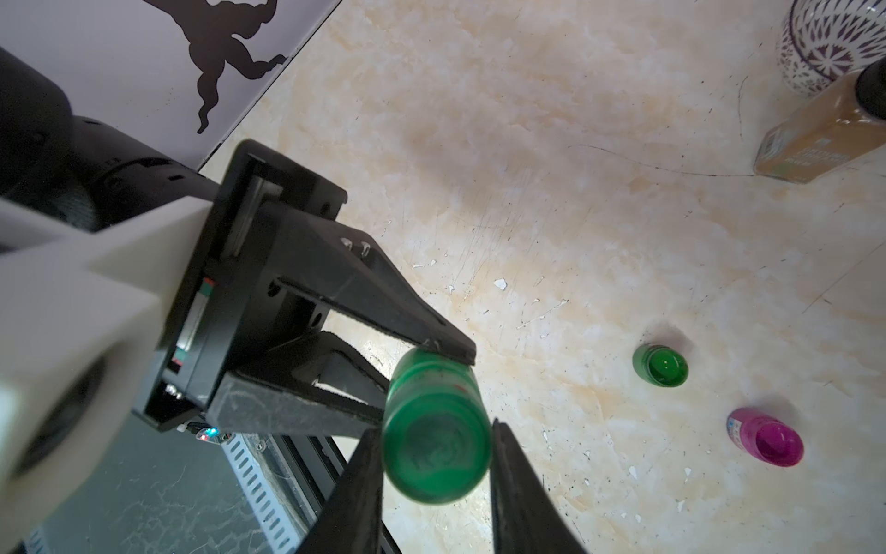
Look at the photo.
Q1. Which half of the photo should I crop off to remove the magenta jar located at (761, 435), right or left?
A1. right

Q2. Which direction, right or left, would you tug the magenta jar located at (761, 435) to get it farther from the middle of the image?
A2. right

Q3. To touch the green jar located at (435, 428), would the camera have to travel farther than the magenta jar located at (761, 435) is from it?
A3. no

